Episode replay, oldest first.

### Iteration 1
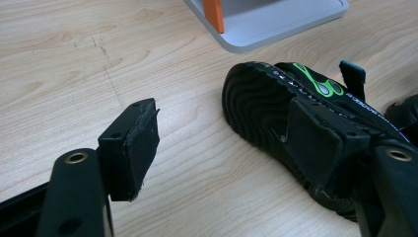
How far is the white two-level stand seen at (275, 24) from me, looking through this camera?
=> About 30.1 centimetres.
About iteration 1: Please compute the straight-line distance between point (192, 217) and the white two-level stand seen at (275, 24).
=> About 27.0 centimetres.
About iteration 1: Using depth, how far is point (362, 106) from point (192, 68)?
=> About 17.2 centimetres.

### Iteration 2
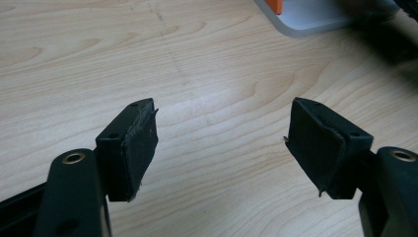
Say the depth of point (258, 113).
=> About 20.4 centimetres.
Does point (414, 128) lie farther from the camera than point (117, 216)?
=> Yes.
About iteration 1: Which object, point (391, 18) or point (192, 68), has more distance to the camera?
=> Point (391, 18).
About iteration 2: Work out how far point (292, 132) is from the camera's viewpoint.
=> About 10.4 centimetres.
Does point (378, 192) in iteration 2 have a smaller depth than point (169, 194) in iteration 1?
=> Yes.
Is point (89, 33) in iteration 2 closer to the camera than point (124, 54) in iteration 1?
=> Yes.
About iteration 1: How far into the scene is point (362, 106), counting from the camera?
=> About 16.4 centimetres.
